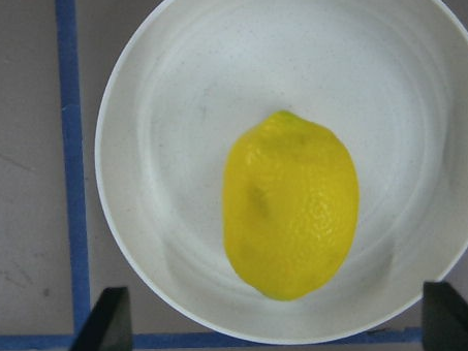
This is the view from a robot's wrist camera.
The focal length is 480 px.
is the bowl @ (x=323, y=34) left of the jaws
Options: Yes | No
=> No
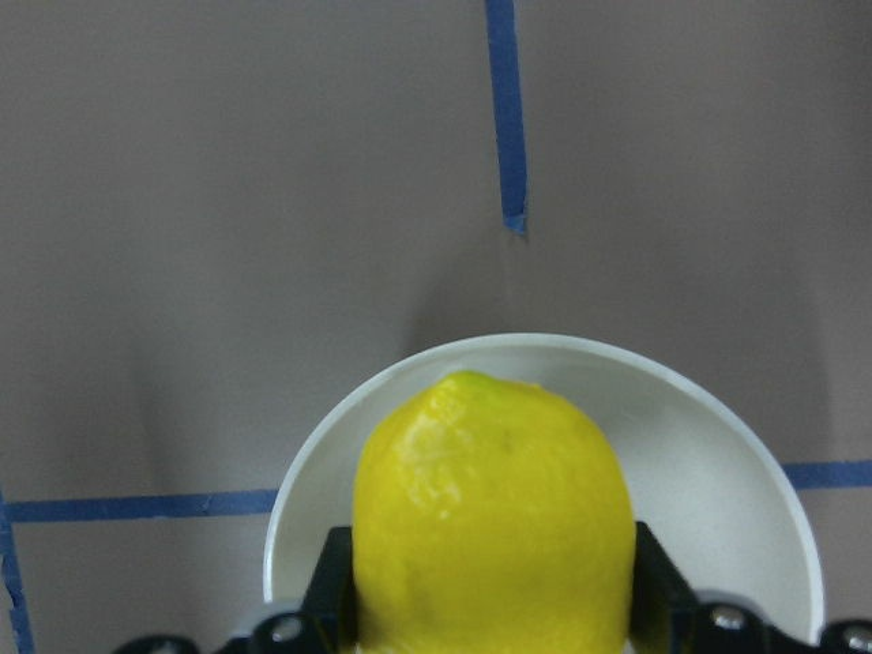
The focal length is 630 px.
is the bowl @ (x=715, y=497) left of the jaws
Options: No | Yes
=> No
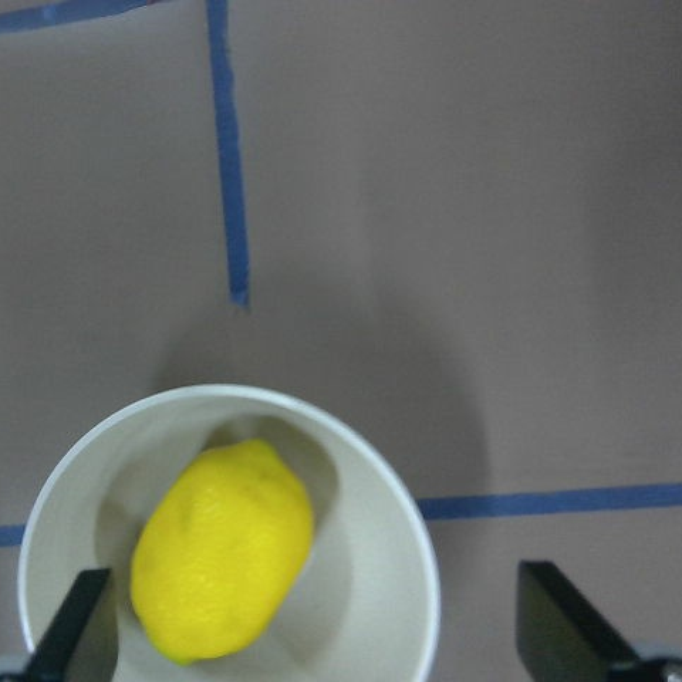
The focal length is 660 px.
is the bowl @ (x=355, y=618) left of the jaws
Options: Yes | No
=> No
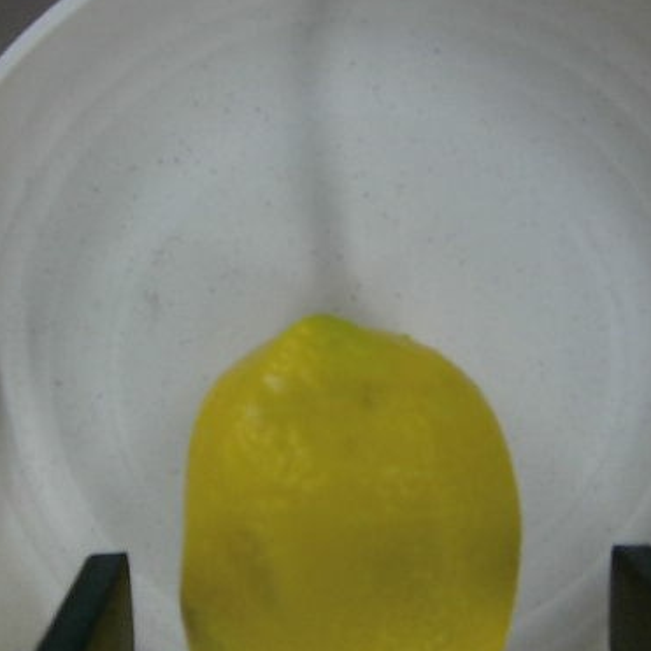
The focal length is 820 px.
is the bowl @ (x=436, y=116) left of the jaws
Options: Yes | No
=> No
